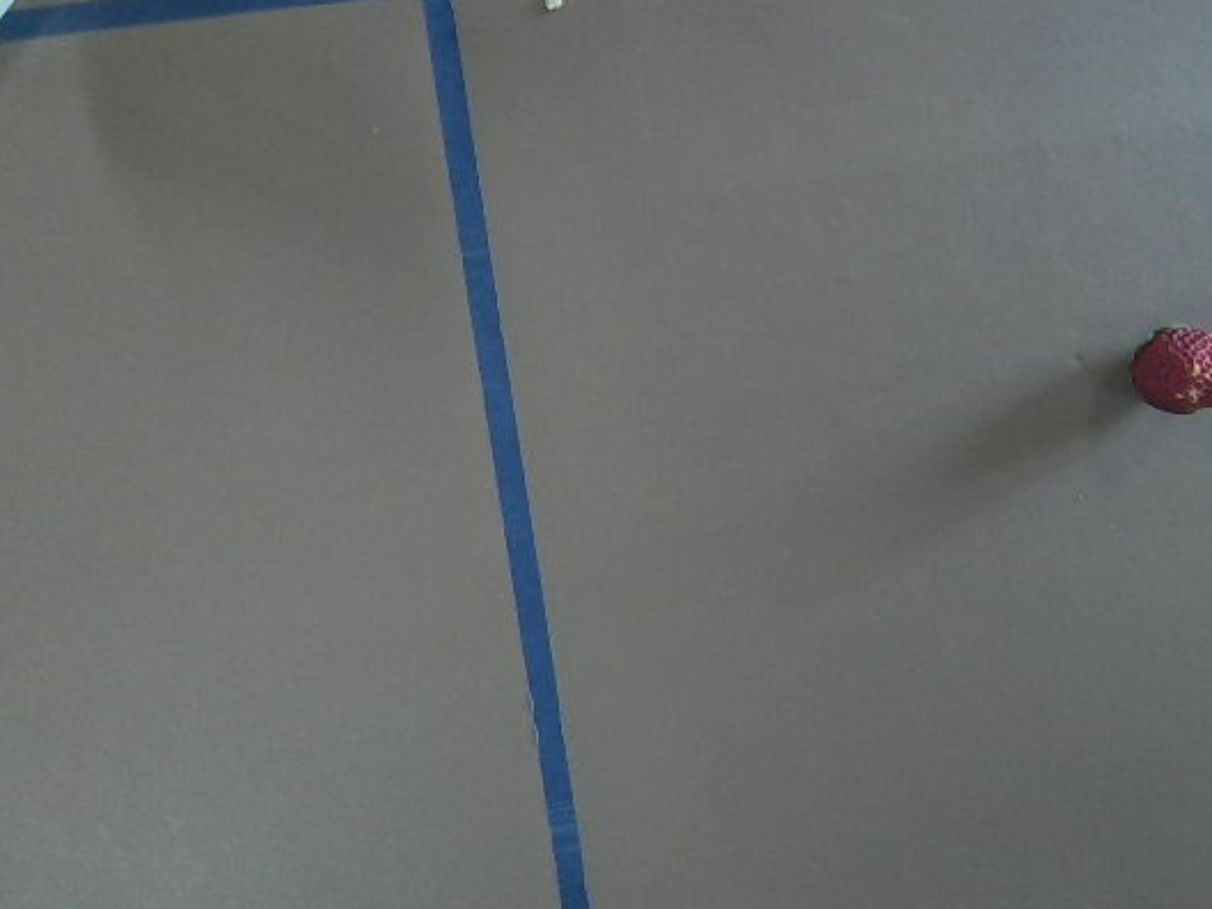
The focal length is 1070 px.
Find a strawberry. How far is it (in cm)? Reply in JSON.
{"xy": [1183, 365], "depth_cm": 35.6}
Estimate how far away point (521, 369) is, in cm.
36.7
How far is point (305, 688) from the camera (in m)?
0.37
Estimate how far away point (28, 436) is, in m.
0.35
